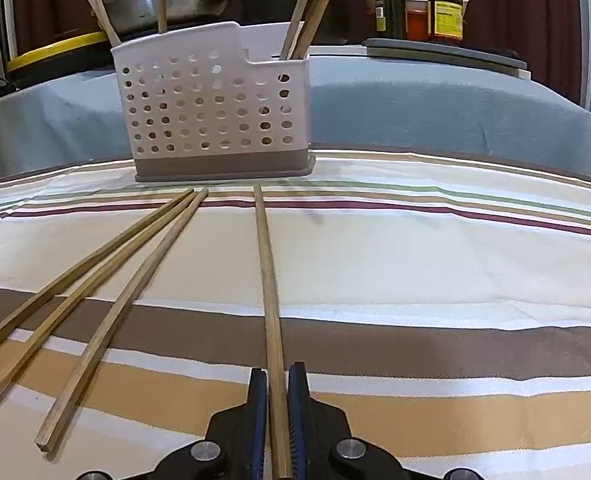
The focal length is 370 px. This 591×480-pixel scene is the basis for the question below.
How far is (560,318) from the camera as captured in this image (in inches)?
5.86

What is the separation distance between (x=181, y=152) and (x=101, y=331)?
8.93 inches

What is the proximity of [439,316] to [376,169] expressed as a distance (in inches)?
8.44

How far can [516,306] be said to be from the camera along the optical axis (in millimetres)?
160

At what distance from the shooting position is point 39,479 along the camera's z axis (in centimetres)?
8.5

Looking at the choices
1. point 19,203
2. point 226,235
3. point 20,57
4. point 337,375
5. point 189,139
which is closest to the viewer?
point 337,375

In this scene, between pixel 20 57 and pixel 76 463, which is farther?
pixel 20 57

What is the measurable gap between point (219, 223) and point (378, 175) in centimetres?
15.8

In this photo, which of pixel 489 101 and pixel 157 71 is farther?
pixel 489 101

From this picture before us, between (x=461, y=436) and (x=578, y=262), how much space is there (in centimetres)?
17.4

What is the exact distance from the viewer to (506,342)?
0.139 meters

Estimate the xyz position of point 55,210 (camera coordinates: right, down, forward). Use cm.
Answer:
(-24.3, -3.8, 31.5)

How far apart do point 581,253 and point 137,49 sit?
0.404 m

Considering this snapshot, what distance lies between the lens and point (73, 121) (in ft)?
1.932

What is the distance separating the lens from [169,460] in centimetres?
6.8

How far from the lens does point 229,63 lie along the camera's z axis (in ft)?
0.942

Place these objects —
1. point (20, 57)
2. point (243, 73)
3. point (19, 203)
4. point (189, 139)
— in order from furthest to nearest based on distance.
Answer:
point (20, 57) > point (19, 203) > point (189, 139) > point (243, 73)

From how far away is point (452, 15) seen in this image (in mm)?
529

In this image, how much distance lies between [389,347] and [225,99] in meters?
0.255

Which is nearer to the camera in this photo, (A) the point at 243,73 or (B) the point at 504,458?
(B) the point at 504,458

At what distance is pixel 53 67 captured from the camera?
2.082 ft

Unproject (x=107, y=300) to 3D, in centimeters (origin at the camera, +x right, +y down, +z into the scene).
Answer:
(-10.2, 3.1, 17.7)

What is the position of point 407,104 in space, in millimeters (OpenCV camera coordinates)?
(164, -203, 496)
